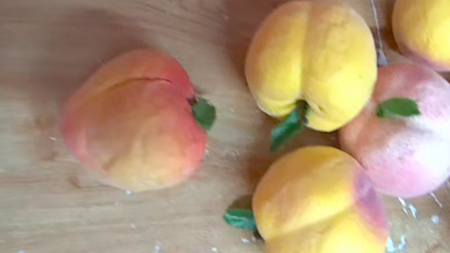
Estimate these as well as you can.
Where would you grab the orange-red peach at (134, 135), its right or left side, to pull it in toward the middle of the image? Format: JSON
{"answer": "right"}
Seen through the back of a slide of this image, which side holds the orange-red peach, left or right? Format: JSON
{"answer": "right"}
